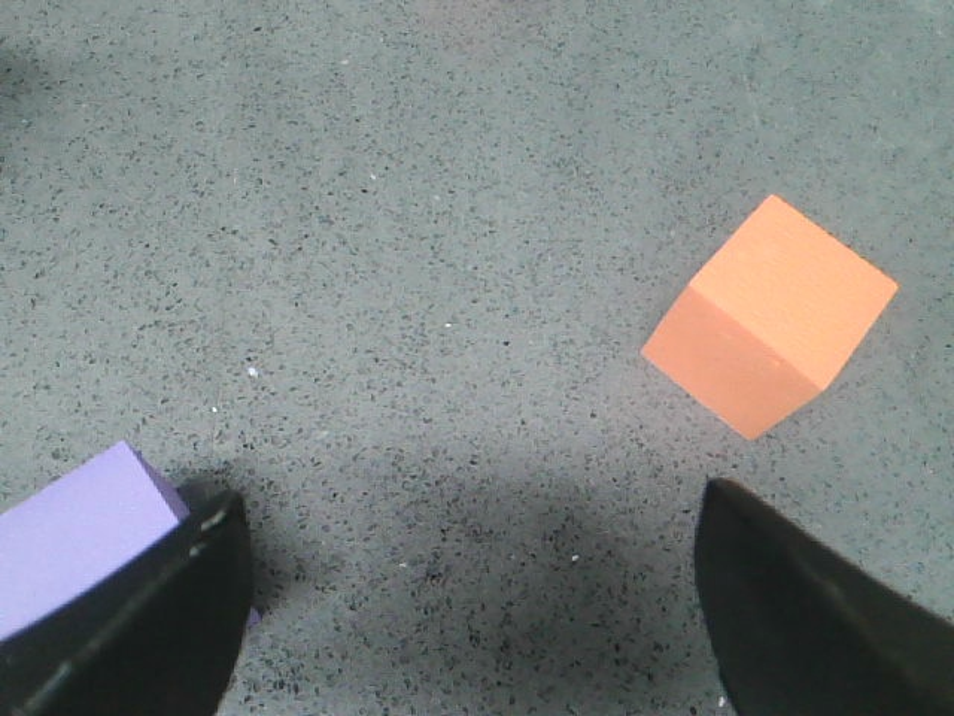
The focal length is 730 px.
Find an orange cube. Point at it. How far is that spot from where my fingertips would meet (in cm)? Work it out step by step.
Where the fingertips would meet: at (491, 542), depth ≈ 11.7 cm
Orange cube: at (766, 324), depth ≈ 26.8 cm
Forward = object depth - fingertip depth = 26.8 - 11.7 = 15.1 cm
Right of the fingertips ≈ 10.4 cm
Down from the fingertips ≈ -3.8 cm
Distance = √(forward² + right² + down²) = √(15.1² + 10.4² + (-3.8)²) = 18.7 cm
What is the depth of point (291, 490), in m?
0.284
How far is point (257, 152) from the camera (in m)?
0.348
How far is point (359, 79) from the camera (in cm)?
37.4
